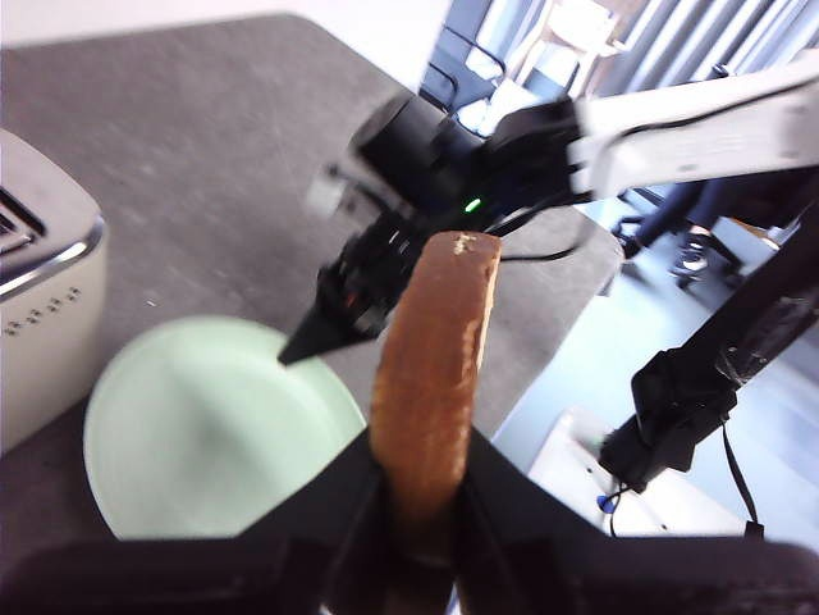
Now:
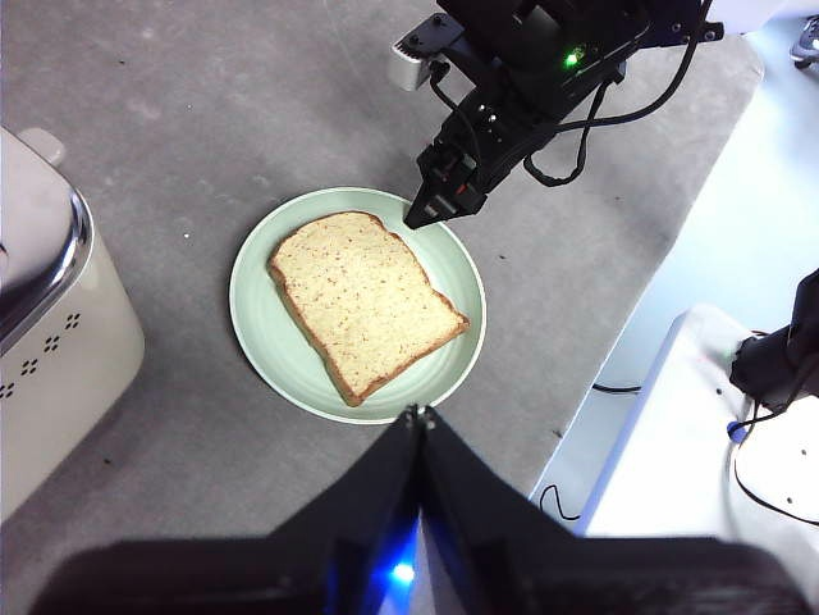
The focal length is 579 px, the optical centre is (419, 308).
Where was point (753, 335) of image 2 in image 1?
[617, 430]
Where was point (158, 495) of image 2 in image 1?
[87, 497]
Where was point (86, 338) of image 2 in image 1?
[75, 319]
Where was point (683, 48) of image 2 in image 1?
[559, 230]
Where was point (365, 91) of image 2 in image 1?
[312, 226]
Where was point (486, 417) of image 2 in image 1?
hidden
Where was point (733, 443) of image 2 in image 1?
[605, 514]
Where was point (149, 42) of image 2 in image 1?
[146, 174]
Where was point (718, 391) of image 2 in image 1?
[589, 470]
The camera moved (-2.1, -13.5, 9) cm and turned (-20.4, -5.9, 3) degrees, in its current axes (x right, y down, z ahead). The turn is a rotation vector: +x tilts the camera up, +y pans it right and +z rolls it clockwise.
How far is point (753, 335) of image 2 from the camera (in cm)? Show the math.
Match in image 1: (617, 430)
Lens distortion: small
Without the rotation = (617, 430) rotated by (20.4, 5.9, -3) degrees = (686, 210)
Parallax in y = 210 − 335 = -125 px
Pixels from centre = 210 − 308 = -98 px
Depth = (focal length × move down − pixels from centre × move ahead) / parallax = (579 × (-13.5) − (-98) × 9) / (-125) = (-7816.5 − (-882)) / (-125) = -6934.5 / (-125) = 55.5 cm
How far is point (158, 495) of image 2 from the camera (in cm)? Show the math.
Match in image 1: (87, 497)
Lens distortion: small
Without the rotation = (87, 497) rotated by (20.4, 5.9, -3) degrees = (181, 294)
Parallax in y = 294 − 495 = -201 px
Pixels from centre = 294 − 308 = -14 px
Depth = (focal length × move down − pixels from centre × move ahead) / parallax = (579 × (-13.5) − (-14) × 9) / (-201) = (-7816.5 − (-126)) / (-201) = -7690.5 / (-201) = 38.3 cm
